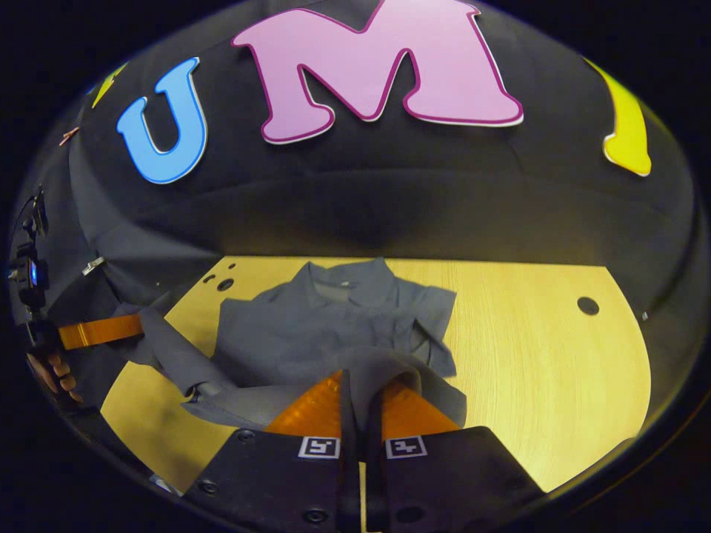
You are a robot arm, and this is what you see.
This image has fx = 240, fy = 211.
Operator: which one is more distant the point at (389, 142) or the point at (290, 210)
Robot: The point at (290, 210) is deeper.
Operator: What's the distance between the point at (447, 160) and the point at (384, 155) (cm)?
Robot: My estimate is 8.8 cm.
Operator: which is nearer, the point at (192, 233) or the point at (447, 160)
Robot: Should be the point at (447, 160).
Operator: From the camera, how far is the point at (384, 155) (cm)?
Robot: Estimated at 29.3 cm.
